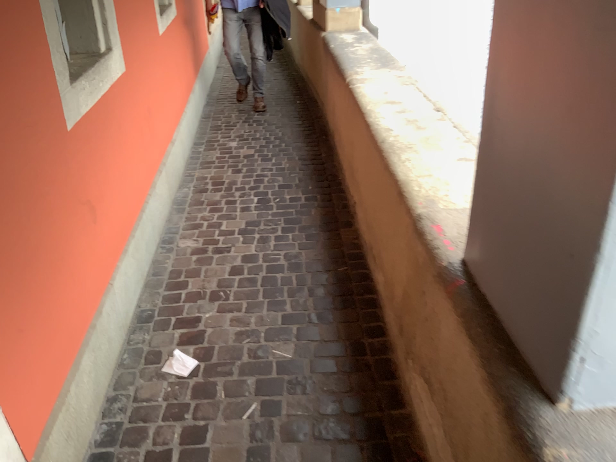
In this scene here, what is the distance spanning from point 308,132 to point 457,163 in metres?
2.49

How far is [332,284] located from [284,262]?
0.30m

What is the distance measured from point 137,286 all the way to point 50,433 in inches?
37.2

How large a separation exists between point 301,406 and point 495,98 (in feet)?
3.87

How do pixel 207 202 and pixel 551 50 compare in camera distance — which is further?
pixel 207 202

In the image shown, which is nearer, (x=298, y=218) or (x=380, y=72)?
(x=298, y=218)

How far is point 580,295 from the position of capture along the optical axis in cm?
82

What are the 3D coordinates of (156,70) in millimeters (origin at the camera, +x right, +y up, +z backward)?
(-877, 969, -3088)

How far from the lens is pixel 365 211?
2.38 metres

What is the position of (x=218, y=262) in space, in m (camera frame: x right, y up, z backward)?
(-0.42, -0.16, -2.59)

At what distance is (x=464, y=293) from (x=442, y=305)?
0.07m

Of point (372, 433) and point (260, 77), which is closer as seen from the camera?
point (372, 433)

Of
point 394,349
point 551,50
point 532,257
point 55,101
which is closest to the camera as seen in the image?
point 551,50

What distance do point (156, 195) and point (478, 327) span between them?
219cm

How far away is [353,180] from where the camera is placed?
2.78 metres

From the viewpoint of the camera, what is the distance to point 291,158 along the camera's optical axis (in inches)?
149

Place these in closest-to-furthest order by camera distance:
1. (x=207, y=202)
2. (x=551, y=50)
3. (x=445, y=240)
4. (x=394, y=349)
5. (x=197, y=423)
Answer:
(x=551, y=50) → (x=445, y=240) → (x=197, y=423) → (x=394, y=349) → (x=207, y=202)

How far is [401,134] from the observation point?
7.15 feet

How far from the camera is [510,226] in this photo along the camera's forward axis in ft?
3.38

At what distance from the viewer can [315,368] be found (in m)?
1.91

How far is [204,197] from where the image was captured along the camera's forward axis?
3271mm

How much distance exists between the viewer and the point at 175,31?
12.5ft

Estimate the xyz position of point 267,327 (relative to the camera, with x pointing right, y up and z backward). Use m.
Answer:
(-0.15, -0.40, -2.12)
